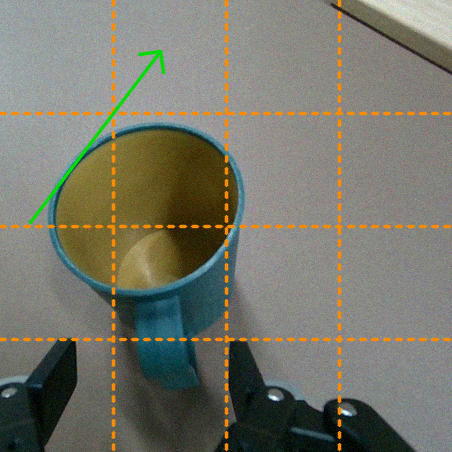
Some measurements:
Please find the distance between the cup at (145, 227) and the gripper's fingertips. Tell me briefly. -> About 97 millimetres.
